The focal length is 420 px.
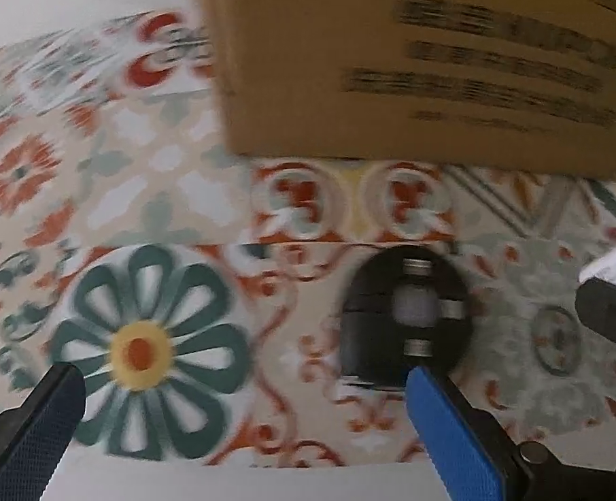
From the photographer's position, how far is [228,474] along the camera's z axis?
13.8 centimetres

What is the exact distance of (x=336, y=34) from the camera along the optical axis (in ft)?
0.42

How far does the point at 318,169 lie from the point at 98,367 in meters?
0.13

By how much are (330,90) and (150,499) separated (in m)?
0.17

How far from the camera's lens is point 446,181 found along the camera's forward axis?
0.20m

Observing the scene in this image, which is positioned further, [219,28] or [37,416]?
[219,28]

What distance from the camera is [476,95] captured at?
0.15 metres

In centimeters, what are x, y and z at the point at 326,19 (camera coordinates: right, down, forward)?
(0.8, -7.6, 12.4)

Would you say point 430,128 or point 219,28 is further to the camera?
point 430,128

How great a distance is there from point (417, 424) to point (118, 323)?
124 mm

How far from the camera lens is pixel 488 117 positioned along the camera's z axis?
16.5 centimetres

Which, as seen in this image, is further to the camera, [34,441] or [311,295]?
[311,295]

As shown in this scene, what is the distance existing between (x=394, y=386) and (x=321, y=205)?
0.09 m

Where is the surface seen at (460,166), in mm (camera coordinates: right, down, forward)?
(79, -42, 202)

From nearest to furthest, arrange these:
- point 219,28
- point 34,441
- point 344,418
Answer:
point 34,441 < point 219,28 < point 344,418

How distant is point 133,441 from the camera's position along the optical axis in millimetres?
141

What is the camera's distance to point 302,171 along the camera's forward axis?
0.645ft

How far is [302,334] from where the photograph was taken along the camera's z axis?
16.3cm

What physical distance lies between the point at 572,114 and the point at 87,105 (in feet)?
0.86

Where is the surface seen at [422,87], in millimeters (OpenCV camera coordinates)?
(47, -63, 152)

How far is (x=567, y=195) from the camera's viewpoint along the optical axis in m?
0.20

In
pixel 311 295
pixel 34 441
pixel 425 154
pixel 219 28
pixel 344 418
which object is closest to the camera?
pixel 34 441

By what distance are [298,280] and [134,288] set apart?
0.07m
